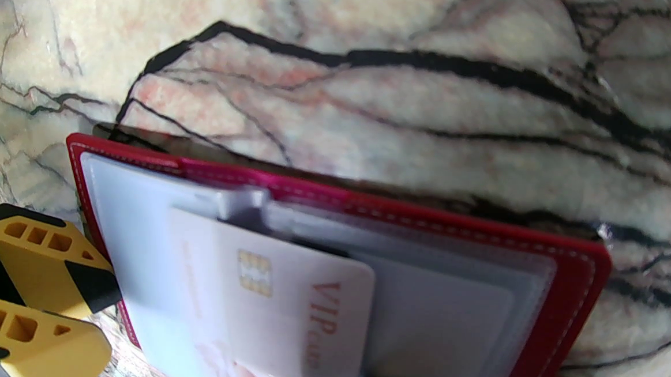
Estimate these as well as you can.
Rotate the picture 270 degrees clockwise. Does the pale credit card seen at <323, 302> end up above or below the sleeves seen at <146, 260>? above
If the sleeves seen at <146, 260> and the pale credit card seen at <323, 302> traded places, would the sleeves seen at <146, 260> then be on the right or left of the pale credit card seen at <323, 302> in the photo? right
